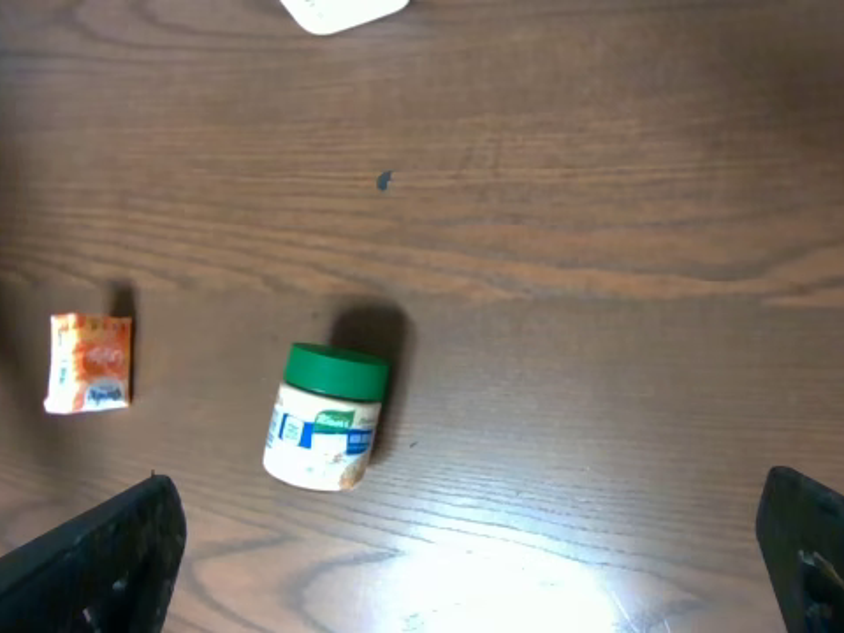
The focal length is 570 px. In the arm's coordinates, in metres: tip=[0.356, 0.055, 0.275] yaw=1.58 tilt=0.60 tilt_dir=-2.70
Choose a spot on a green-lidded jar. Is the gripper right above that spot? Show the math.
Green-lidded jar: pixel (334, 378)
Where the gripper would land: (584, 415)
Offset right in the picture ~ -0.144 m
Offset up in the picture ~ 0.023 m
Picture right, in the arm's axes = (cos(yaw), sin(yaw)) = (cos(1.58), sin(1.58)) = (-0.009, 1.000)
Picture up, in the arm's axes = (-sin(yaw), cos(yaw)) = (-1.000, -0.009)
Move = offset right * picture right + offset up * picture up = -0.144 * (-0.009, 1.000) + 0.023 * (-1.000, -0.009) = (-0.022, -0.144) m
Goal = tip + move = (0.356, 0.055) + (-0.022, -0.144) = (0.334, -0.089) m
Distance to move = sqrt((-0.022)**2 + (-0.144)**2) = 0.146 m
Lined up (within 0.02 m)? 0.146 >= 0.02, so no
